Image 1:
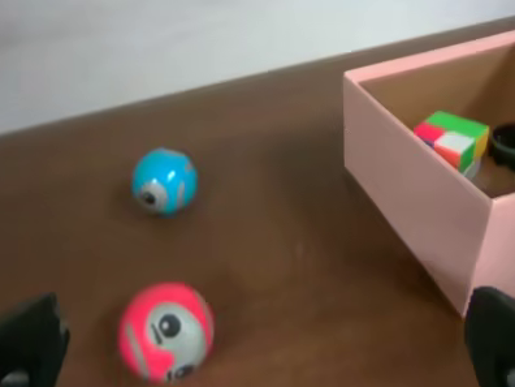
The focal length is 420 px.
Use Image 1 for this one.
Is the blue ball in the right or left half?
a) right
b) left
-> b
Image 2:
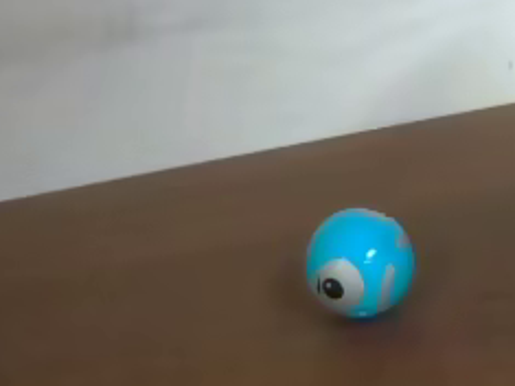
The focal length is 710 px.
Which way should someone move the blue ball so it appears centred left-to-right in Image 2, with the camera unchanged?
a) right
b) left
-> b
